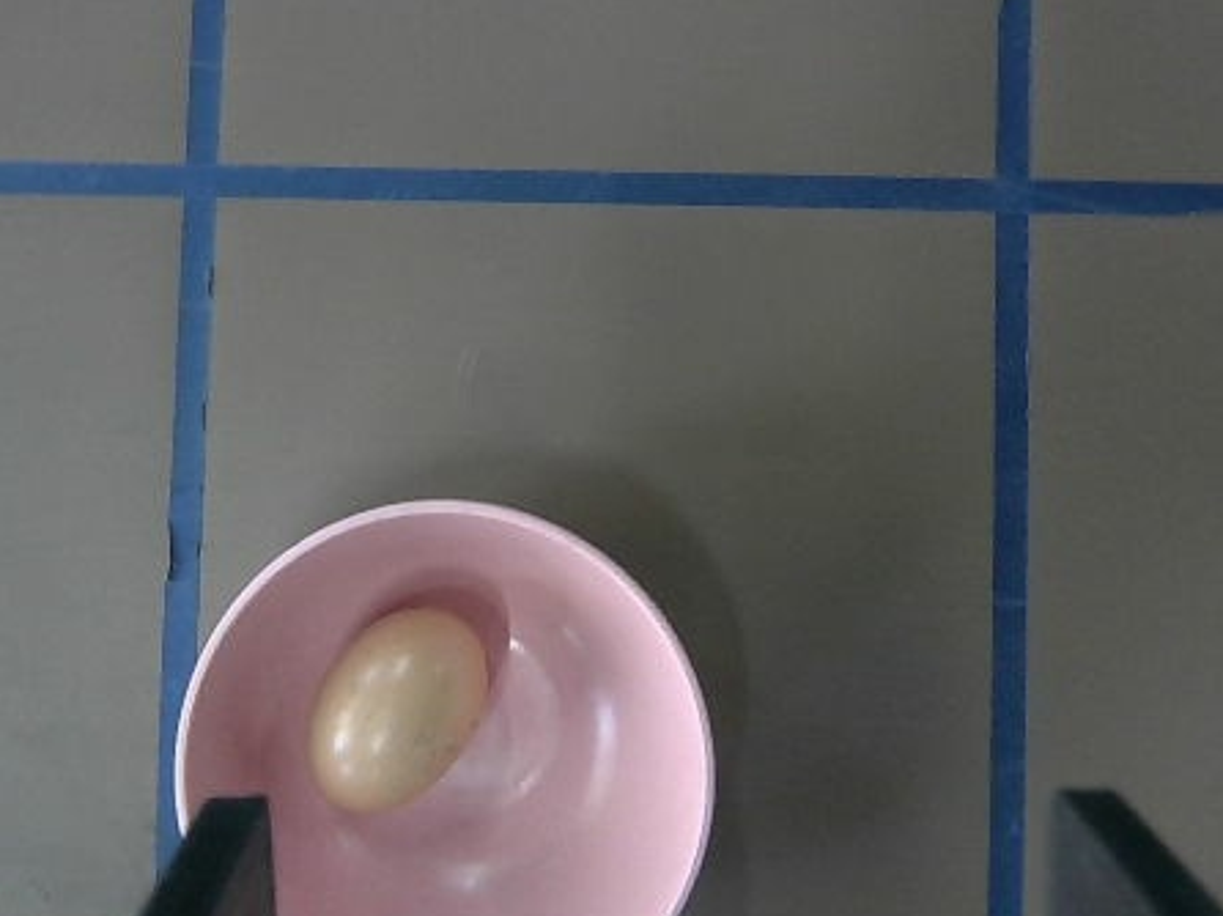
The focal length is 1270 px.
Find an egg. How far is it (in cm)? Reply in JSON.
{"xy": [401, 695], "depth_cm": 34.3}
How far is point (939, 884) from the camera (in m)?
0.364
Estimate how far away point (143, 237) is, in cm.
38.3
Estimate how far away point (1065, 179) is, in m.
0.371
